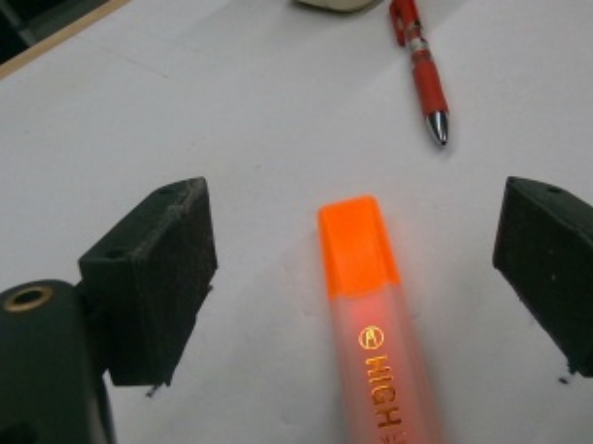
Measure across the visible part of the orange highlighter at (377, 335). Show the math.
Physical span: about 2.3 cm
Opposite edges: (336, 342), (413, 329)
Span in pixels = sqrt((413 - 336)^2 + (342 - 329)^2) = 78 px
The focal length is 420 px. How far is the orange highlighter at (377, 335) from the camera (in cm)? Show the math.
Distance from the camera = focal length * physical span / span in pixels = 420 * 2.3 / 78 = 12.4 cm
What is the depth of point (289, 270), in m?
0.16
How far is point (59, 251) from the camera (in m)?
0.19
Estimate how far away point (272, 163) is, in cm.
19.9
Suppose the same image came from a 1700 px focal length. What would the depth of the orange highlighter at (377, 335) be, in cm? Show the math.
Distance from the camera = focal length * physical span / span in pixels = 1700 * 2.3 / 78 = 50.1 cm
